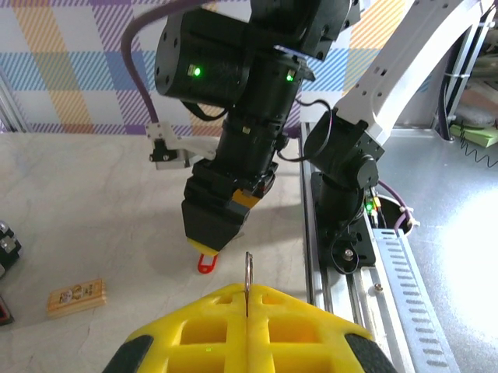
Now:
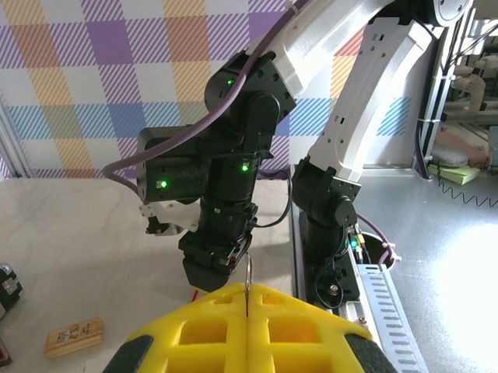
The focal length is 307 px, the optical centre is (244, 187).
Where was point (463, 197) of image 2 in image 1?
[488, 161]
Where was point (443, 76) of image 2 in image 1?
[481, 23]
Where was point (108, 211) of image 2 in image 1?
[109, 168]
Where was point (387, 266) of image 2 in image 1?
[405, 232]
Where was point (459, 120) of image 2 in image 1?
[484, 78]
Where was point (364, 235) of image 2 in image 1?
[380, 199]
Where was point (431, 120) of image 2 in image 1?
[460, 75]
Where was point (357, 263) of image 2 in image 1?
[372, 227]
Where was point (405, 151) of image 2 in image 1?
[425, 110]
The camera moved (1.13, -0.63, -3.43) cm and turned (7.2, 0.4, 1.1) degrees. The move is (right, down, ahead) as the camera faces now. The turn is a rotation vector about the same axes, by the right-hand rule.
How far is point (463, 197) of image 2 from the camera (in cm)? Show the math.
Same point in image 1: (488, 161)
Lens distortion: small
With the camera's turn undone = (488, 161) rotated by (-7.2, -0.4, -1.1) degrees = (483, 195)
Parallax in x = 483 - 463 = 20 px
Pixels from centre = 483 - 244 = 239 px
Depth = (focal length · move right - pixels from centre · move ahead) / parallax = (307 · 1.13 - 239 · (-3.43)) / 20 = (346.91 - (-819.77)) / 20 = 1166.68 / 20 = 58.3 cm
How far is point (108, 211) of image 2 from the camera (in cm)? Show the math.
Same point in image 1: (109, 168)
Lens distortion: small
With the camera's turn undone = (109, 168) rotated by (-7.2, -0.4, -1.1) degrees = (106, 209)
Parallax in x = 106 - 108 = -2 px, too small to triangulate
Depth ≈ 61.6 cm
